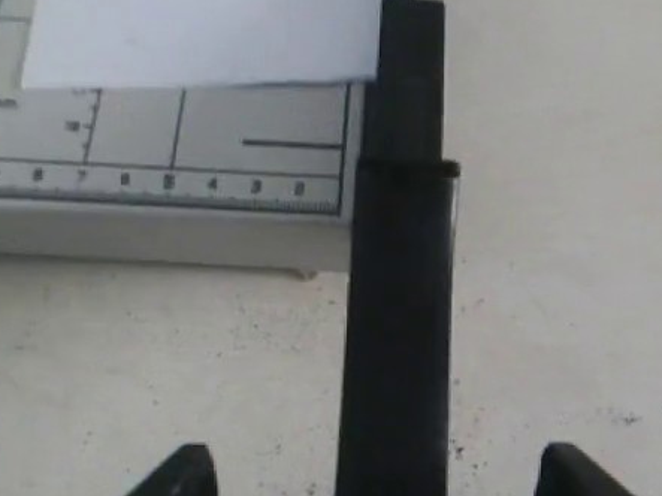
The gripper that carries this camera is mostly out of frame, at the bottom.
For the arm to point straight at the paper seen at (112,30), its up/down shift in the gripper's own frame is 70mm up.
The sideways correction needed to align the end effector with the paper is 66mm to the left.
